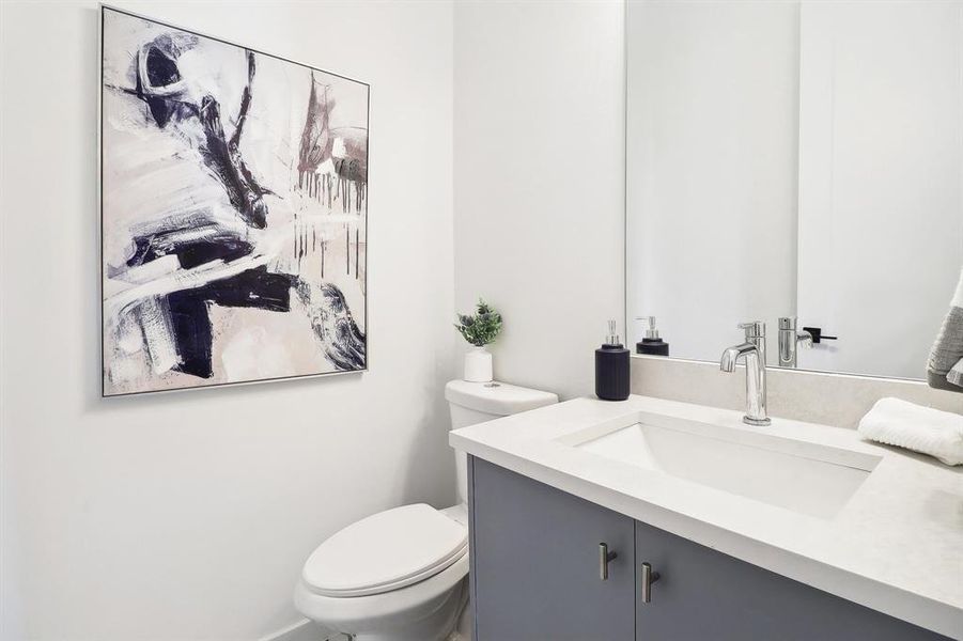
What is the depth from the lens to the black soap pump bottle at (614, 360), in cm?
121.9
